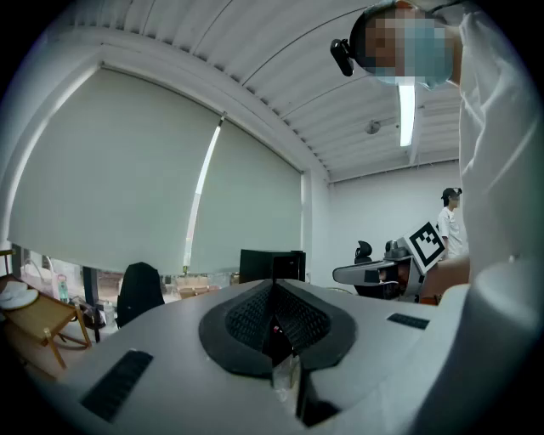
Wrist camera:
> When you look at this photo, can you tell me which of the two, the spot at (x=307, y=120) or the spot at (x=381, y=225), is positioned farther away from the camera that took it?
The spot at (x=381, y=225).
> Quick one: the spot at (x=286, y=132) or the spot at (x=228, y=148), which is farther out from the camera?
The spot at (x=286, y=132).
> Depth to the spot at (x=367, y=151), please. Round it.
2.2 meters.
> Estimate the distance from the camera to the spot at (x=214, y=136). Round it.
1.2 meters.
> distance camera the spot at (x=258, y=110)
Round it.
1.4 meters.
